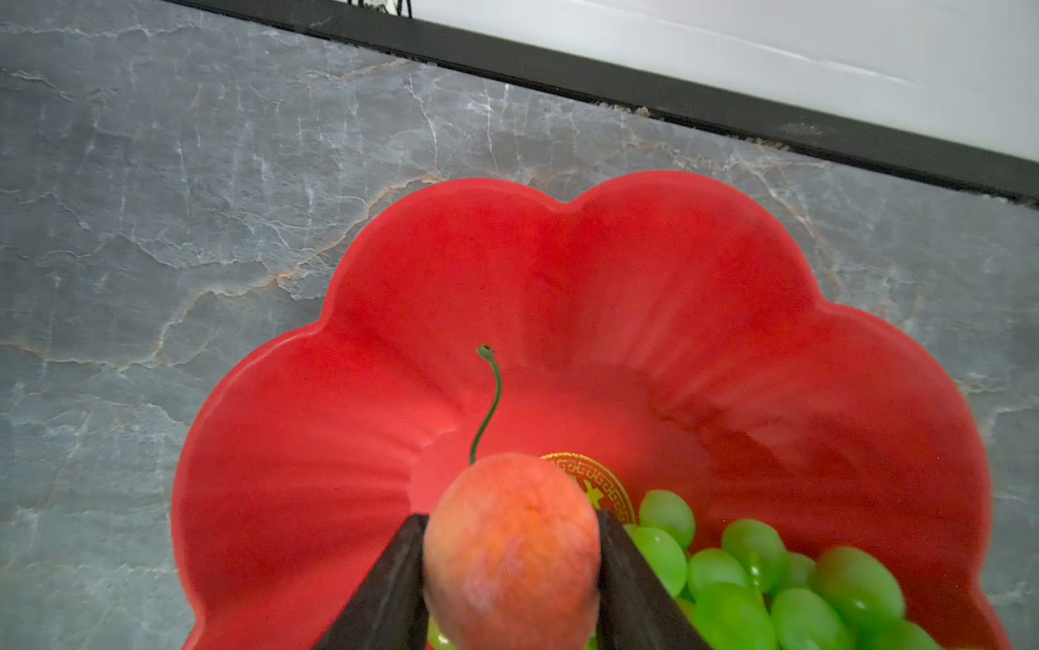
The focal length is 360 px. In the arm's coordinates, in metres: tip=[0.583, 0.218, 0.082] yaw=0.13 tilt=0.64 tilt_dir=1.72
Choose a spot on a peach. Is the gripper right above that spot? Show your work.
Peach: at (510, 547)
Going straight down, the gripper lands at: (503, 531)
Error right in the picture ≈ 0.002 m
Error up in the picture ≈ 0.005 m (measured parallel to the ground, though from here the point appears below the landing spot)
Picture right, in the arm's axes = (cos(yaw), sin(yaw)) = (cos(0.13), sin(0.13)) = (0.992, 0.130)
Picture up, in the arm's axes = (-sin(yaw), cos(yaw)) = (-0.130, 0.992)
Move = error right * picture right + error up * picture up = 0.002 * (0.992, 0.130) + 0.005 * (-0.130, 0.992) = (0.001, 0.005) m
Target = tip + move = (0.583, 0.218) + (0.001, 0.005) = (0.584, 0.223) m
Length of the move = sqrt(0.001^2 + 0.005^2) = 0.005 m
Lined up (within 0.02 m)? 0.005 < 0.02, so yes
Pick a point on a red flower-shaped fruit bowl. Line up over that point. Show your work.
Red flower-shaped fruit bowl: at (687, 366)
Going straight down, the gripper lands at: (503, 531)
Error right in the picture ≈ 0.075 m
Error up in the picture ≈ 0.042 m
Picture right, in the arm's axes = (cos(yaw), sin(yaw)) = (cos(0.13), sin(0.13)) = (0.992, 0.130)
Picture up, in the arm's axes = (-sin(yaw), cos(yaw)) = (-0.130, 0.992)
Move = error right * picture right + error up * picture up = 0.075 * (0.992, 0.130) + 0.042 * (-0.130, 0.992) = (0.069, 0.051) m
Target = tip + move = (0.583, 0.218) + (0.069, 0.051) = (0.652, 0.269) m
Length of the move = sqrt(0.069^2 + 0.051^2) = 0.086 m
Already lined up (within 0.02 m)? 0.086 >= 0.02, so no
